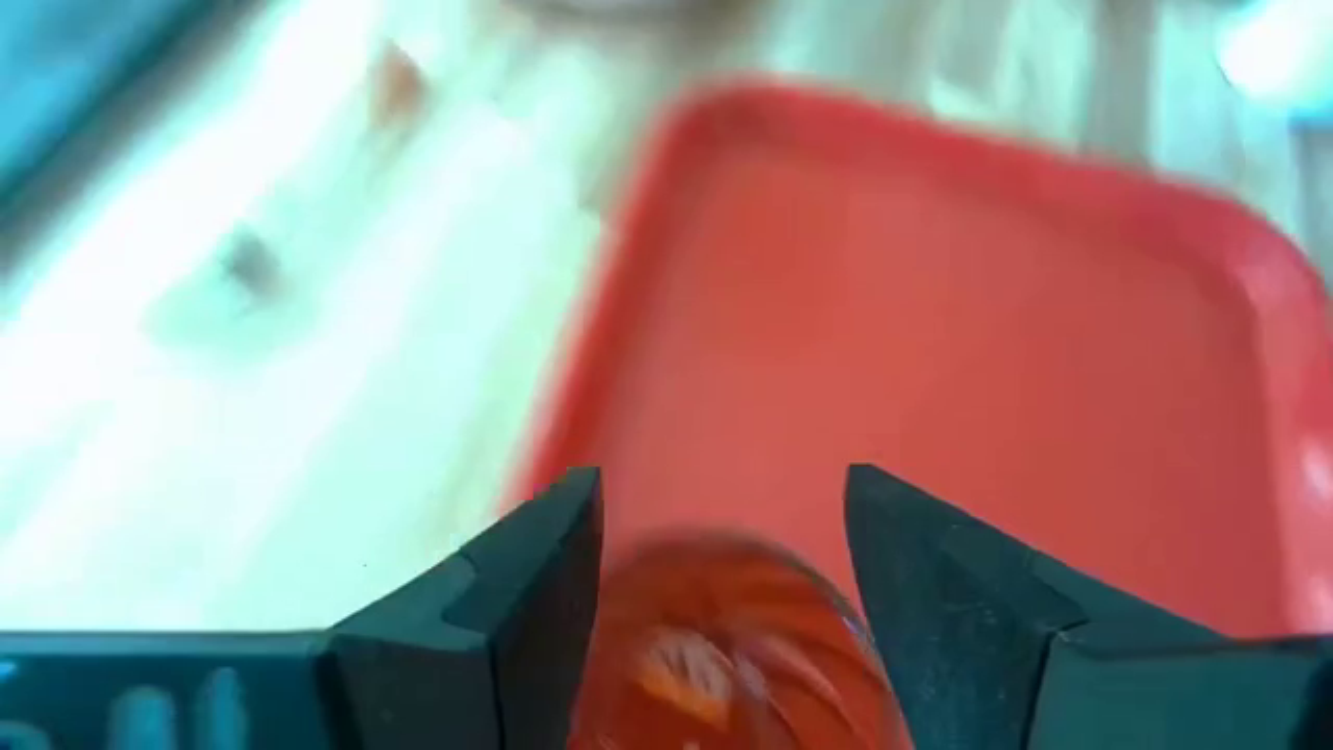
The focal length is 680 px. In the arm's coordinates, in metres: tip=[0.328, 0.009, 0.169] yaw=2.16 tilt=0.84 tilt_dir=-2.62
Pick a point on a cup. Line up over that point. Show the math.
Cup: at (730, 651)
Going straight down, the gripper lands at: (668, 638)
Offset right in the picture ≈ 0.025 m
Offset up in the picture ≈ -0.004 m
Picture right, in the arm's axes = (cos(yaw), sin(yaw)) = (cos(2.16), sin(2.16)) = (-0.556, 0.831)
Picture up, in the arm's axes = (-sin(yaw), cos(yaw)) = (-0.831, -0.556)
Move = offset right * picture right + offset up * picture up = 0.025 * (-0.556, 0.831) + (-0.004) * (-0.831, -0.556) = (-0.011, 0.023) m
Goal = tip + move = (0.328, 0.009) + (-0.011, 0.023) = (0.317, 0.032) m
Length of the move = sqrt((-0.011)^2 + 0.023^2) = 0.025 m
Lined up to begin with (within 0.02 m)? 0.025 >= 0.02, so no
